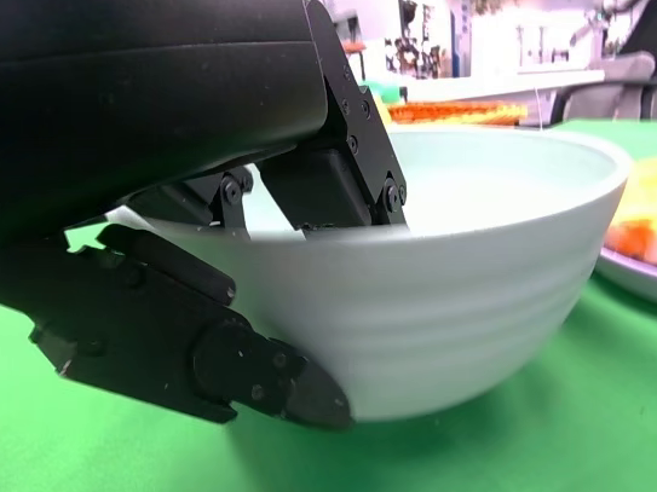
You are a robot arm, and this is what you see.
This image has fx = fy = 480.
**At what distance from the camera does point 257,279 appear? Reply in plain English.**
125 mm or so.

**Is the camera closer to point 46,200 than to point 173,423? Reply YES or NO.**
YES

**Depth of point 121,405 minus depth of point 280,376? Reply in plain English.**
By about 109 mm.

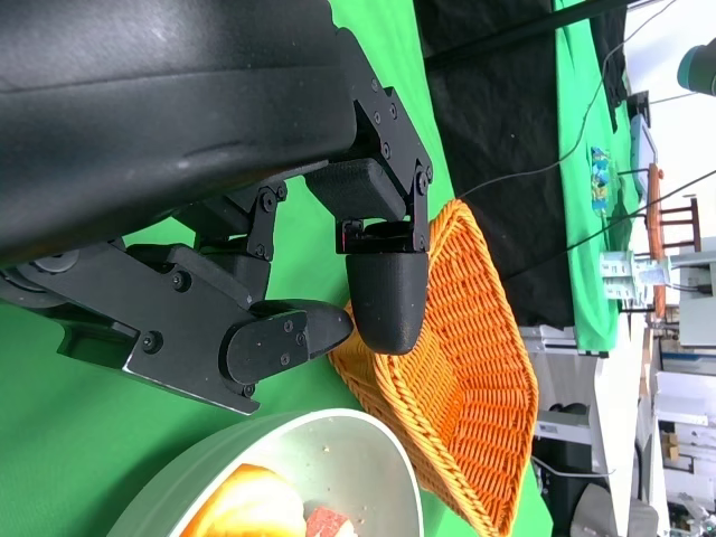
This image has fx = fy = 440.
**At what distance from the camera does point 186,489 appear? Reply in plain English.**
175 mm or so.

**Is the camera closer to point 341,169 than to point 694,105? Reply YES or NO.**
YES

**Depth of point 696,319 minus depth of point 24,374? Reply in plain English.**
By about 981 mm.

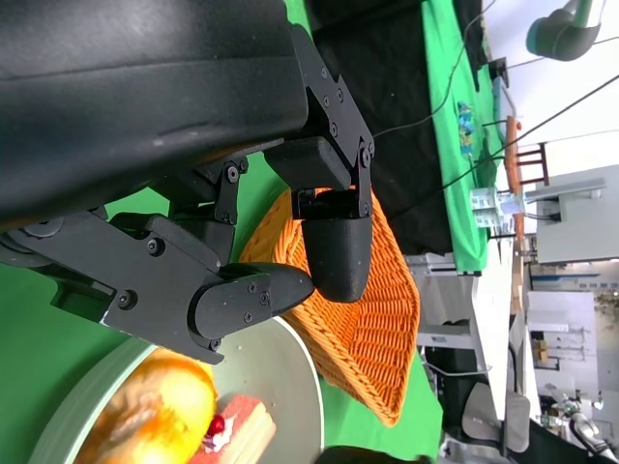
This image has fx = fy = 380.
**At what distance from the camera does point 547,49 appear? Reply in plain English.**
1235 mm or so.

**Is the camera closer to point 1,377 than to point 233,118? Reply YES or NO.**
NO

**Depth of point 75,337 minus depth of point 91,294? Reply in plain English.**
By about 171 mm.

